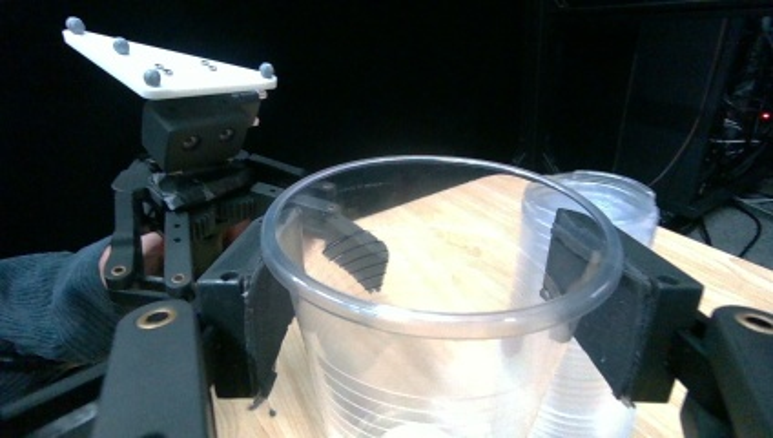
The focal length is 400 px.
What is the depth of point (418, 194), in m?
0.12
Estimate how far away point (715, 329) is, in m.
0.06
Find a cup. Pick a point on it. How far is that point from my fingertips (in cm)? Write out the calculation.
Where the fingertips would meet: pixel (417, 241), depth ≈ 11.2 cm
Cup: pixel (392, 247), depth ≈ 12.7 cm
Ahead = object depth - fingertip depth = 12.7 - 11.2 = 1.5 cm
Right of the fingertips ≈ -0.7 cm
Down from the fingertips ≈ 0.3 cm
Distance = sqrt(ahead^2 + right^2 + down^2) = sqrt(1.5^2 + (-0.7)^2 + 0.3^2) = 1.7 cm
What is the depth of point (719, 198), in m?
1.43
